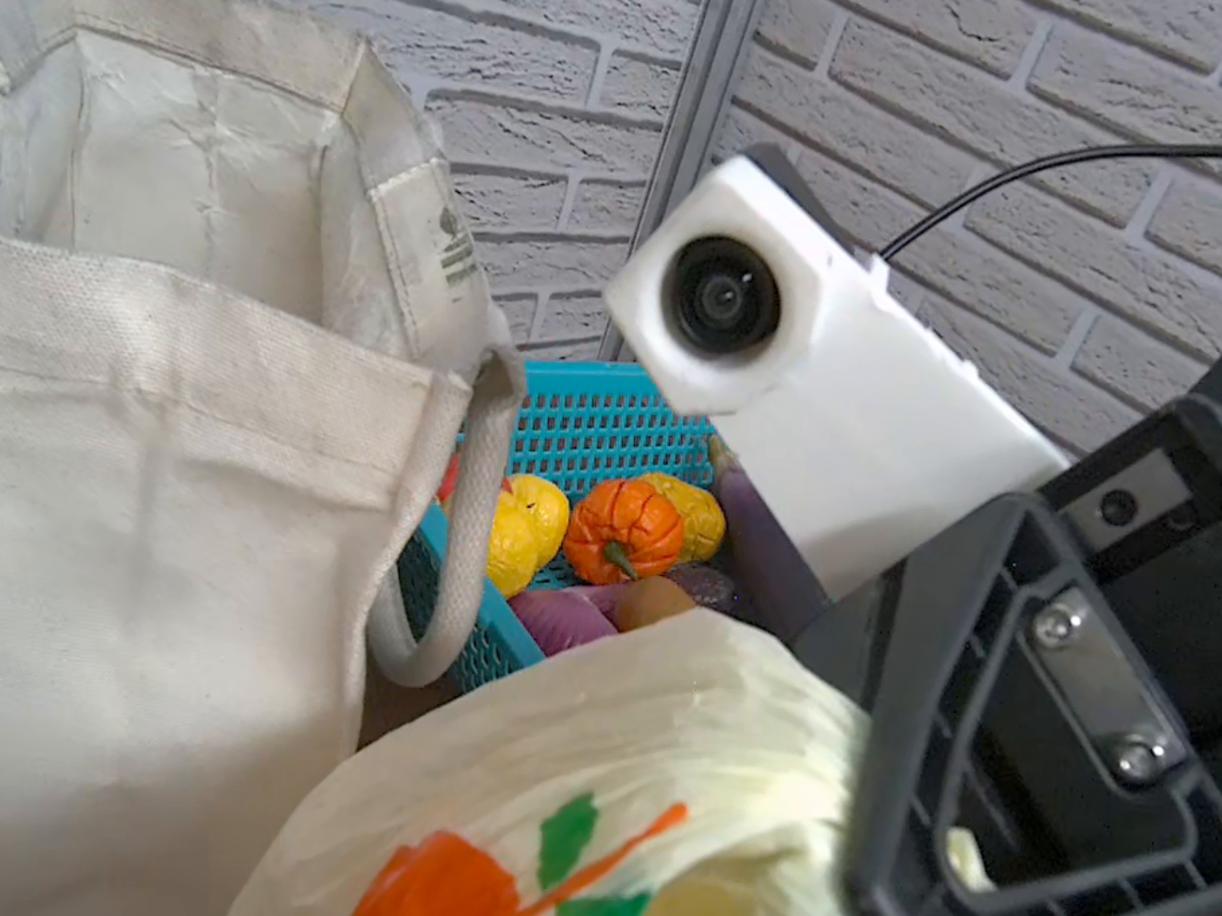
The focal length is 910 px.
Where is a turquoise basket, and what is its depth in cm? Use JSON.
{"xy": [596, 419], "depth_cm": 61.1}
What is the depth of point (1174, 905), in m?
0.13
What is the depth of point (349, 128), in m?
0.40
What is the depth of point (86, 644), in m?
0.22
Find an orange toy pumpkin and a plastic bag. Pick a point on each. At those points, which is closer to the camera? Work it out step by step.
Orange toy pumpkin: pixel (623, 536), depth: about 56.0 cm
Plastic bag: pixel (543, 900), depth: about 10.2 cm
Comparison: 10.2 < 56.0
Closer to the camera: plastic bag
